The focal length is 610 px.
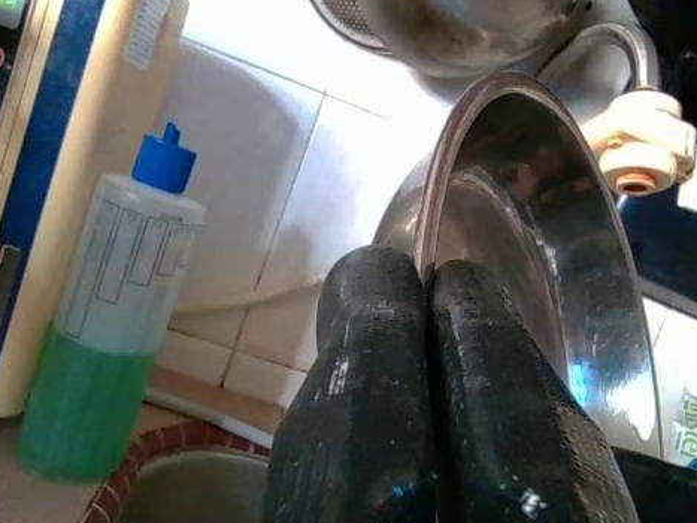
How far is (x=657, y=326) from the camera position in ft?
1.90

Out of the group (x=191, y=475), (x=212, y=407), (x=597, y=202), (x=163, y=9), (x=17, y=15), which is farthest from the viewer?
(x=212, y=407)

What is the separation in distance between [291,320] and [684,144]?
0.33 m

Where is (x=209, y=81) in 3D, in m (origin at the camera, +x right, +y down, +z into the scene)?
(-0.113, -0.147, 0.493)

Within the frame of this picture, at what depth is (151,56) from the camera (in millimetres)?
359

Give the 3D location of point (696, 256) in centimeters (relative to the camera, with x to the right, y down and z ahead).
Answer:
(31.2, -0.5, 52.6)

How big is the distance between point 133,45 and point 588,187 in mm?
246

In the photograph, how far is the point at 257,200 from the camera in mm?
511

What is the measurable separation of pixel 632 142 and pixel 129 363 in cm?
31.2

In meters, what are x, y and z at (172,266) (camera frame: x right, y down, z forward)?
(-0.097, 0.003, 0.336)

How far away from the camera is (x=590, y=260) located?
23.8 centimetres

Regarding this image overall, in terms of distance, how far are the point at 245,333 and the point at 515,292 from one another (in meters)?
0.34

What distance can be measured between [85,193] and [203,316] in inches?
8.31

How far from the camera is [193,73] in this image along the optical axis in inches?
19.27

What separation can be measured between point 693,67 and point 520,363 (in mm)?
417

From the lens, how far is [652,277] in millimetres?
535

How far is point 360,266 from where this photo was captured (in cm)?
9.4

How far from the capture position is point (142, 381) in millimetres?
355

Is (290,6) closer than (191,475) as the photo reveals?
No

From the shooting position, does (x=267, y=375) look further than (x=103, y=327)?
Yes

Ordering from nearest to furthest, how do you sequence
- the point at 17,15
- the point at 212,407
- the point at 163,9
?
the point at 17,15 → the point at 163,9 → the point at 212,407

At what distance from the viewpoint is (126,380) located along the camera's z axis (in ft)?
1.12

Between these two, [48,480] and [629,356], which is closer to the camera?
[629,356]
